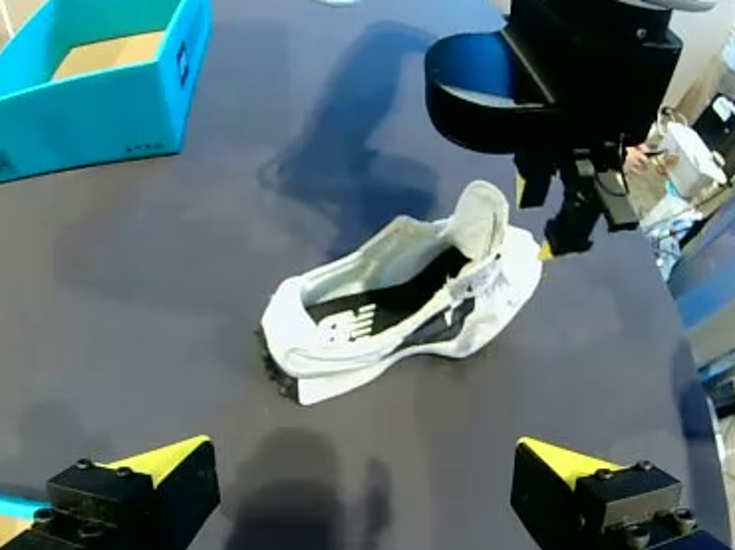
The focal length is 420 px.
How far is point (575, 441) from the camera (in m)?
0.367
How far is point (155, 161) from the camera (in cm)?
46.0
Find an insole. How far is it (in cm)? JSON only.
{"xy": [352, 316], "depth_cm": 35.5}
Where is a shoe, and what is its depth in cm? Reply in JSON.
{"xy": [461, 276], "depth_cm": 31.9}
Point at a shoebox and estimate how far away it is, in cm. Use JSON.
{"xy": [90, 86], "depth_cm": 34.4}
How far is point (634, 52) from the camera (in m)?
0.123
